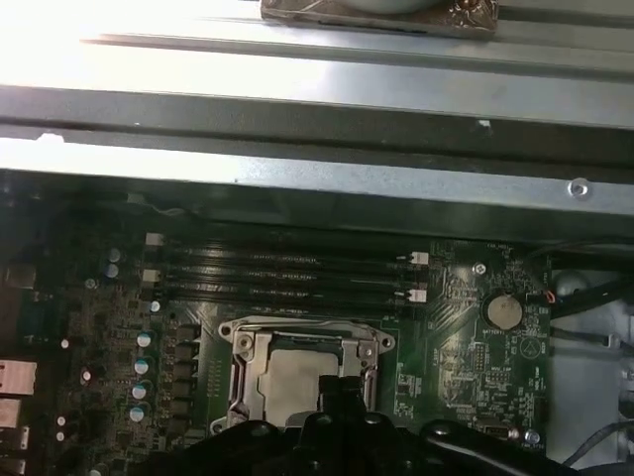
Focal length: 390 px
### Find the difference in distance from the camera, point (249, 292) versus point (29, 208). Tell me briefly.
Something like 4.6cm.

### Find the difference in distance from the camera, point (131, 63) versus point (391, 281). Tell me briefly.
Something like 3.7cm.

### Can you tell how far point (289, 301) is from the camera? Tell me briefly.
Somewhere near 22.8cm.

### distance from camera to point (101, 240)? Tell me briefly.
23.2cm.

### Length of the straight line joining point (131, 63) and point (289, 301)? Tell me briefly.
Looks like 19.4cm.

### Judging from the image, how far is point (29, 208) from point (101, 240)? Tell me briefly.
Around 5.2cm.

